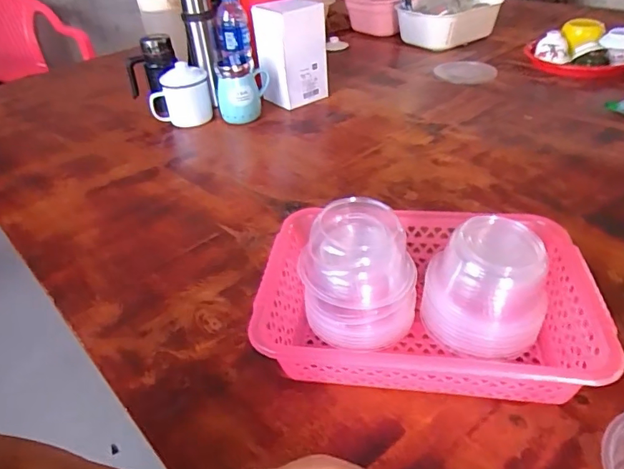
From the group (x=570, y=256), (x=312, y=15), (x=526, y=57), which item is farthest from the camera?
(x=526, y=57)

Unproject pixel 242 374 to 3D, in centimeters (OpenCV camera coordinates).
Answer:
(-7.0, 14.0, 49.2)

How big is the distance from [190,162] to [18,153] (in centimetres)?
36.9

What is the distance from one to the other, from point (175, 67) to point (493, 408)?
848mm

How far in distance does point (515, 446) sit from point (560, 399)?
59mm

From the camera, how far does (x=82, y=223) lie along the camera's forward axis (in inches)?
28.62

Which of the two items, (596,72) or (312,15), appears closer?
(312,15)

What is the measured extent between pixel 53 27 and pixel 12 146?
133.4cm

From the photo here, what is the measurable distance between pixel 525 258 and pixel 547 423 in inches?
5.61

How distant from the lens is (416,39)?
1.39 meters

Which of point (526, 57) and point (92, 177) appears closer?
point (92, 177)

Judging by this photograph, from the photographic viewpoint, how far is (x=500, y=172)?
76.5 centimetres

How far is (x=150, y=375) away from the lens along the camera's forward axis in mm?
501

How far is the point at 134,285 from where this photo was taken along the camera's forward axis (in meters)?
0.61

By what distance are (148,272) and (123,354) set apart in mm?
133

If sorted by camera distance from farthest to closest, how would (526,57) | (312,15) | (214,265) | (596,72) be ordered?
(526,57) > (596,72) > (312,15) > (214,265)

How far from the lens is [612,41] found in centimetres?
111.6

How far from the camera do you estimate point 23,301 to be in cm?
144.5

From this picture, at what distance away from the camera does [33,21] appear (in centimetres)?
203.7

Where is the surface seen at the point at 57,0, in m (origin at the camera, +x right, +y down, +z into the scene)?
(-1.094, -1.004, 2.005)

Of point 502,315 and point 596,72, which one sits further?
point 596,72

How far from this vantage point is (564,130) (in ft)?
2.88

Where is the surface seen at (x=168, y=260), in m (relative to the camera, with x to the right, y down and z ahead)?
(-0.191, 0.034, 0.643)
